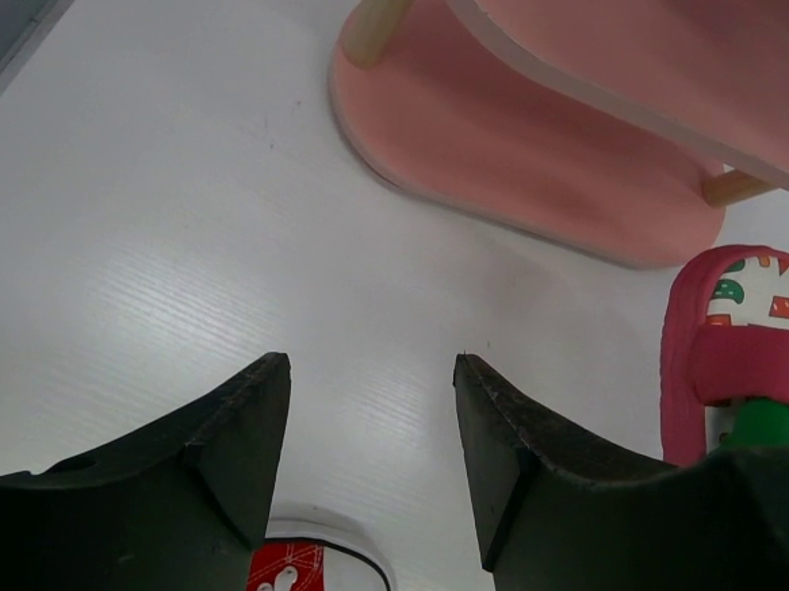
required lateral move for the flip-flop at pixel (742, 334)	Right
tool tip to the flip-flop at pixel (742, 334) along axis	81 millimeters
